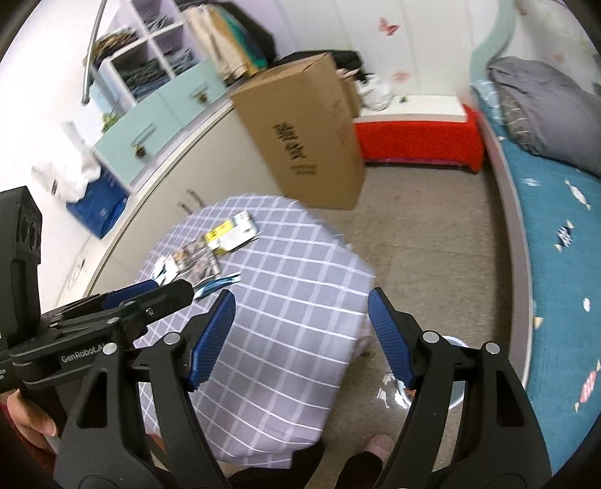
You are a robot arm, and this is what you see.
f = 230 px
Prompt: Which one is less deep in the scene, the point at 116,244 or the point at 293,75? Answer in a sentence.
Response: Measured from the camera, the closer of the point at 116,244 and the point at 293,75 is the point at 116,244.

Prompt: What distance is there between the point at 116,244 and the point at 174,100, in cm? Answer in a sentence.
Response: The Euclidean distance from the point at 116,244 to the point at 174,100 measures 67.7 cm.

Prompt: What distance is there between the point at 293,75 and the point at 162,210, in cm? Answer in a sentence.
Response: distance from the point at 293,75 to the point at 162,210 is roughly 74.0 cm

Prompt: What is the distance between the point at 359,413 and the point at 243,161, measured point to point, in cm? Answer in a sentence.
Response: The point at 359,413 and the point at 243,161 are 129.3 cm apart.

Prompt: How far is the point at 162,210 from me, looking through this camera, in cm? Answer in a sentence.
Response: The point at 162,210 lies at roughly 79.3 cm from the camera.

